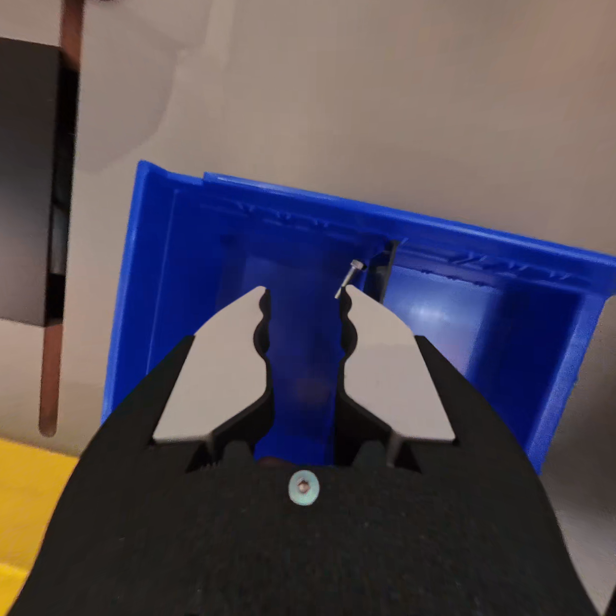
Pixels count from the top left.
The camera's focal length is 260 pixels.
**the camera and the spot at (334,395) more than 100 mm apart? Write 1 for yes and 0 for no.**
1

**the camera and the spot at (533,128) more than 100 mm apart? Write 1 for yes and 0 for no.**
1

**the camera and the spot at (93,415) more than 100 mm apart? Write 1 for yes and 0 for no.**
1

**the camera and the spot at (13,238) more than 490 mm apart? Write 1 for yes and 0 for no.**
0

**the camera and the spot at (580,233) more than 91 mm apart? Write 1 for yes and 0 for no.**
1

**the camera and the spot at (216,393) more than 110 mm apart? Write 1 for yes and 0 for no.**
0

